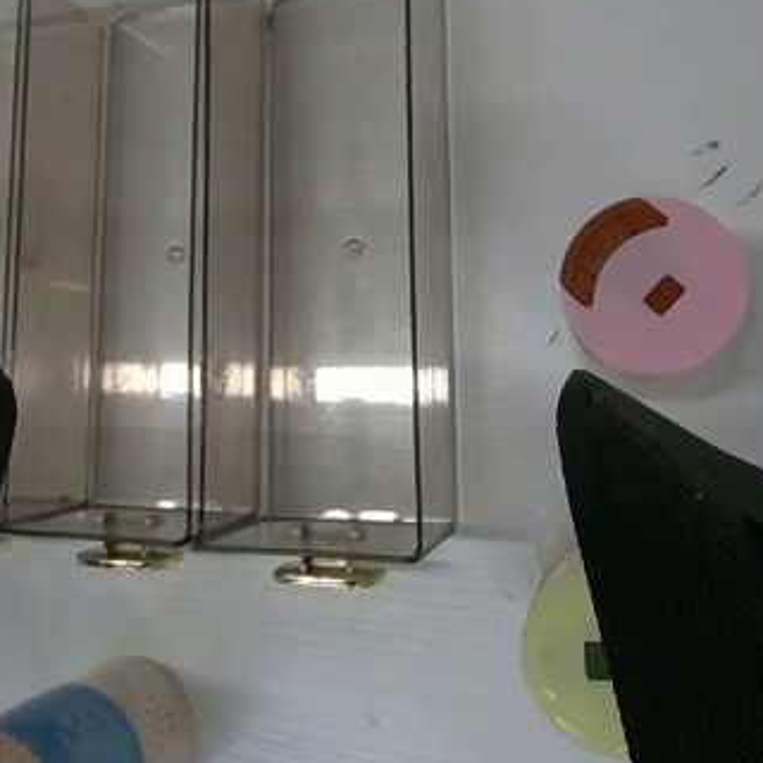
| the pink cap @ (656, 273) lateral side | right |
